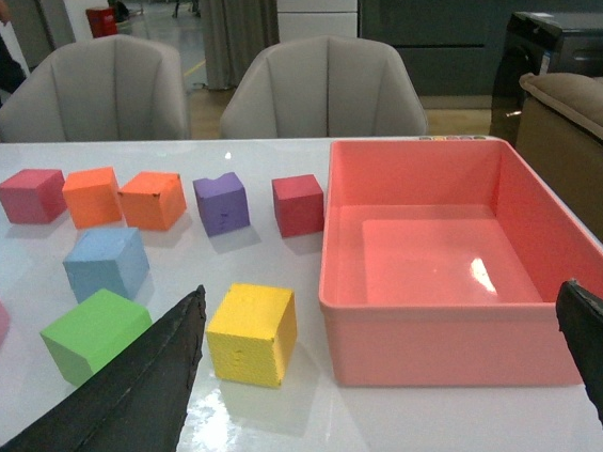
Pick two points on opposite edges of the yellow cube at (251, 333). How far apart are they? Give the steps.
Actual size ≈ 8.7 cm
Edges: (243, 383), (259, 285)
Apparent size = √((259 - 243)² + (383 - 285)²) = 99 px
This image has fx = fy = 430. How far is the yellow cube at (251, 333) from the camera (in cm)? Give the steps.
Distance from the camera = focal length × actual size / apparent size = 430 × 8.7 / 99 = 37.8 cm
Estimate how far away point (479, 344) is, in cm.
33.9
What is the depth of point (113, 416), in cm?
6.5
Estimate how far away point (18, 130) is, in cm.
105.9
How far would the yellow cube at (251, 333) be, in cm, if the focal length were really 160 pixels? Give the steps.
Distance from the camera = focal length × actual size / apparent size = 160 × 8.7 / 99 = 14.1 cm
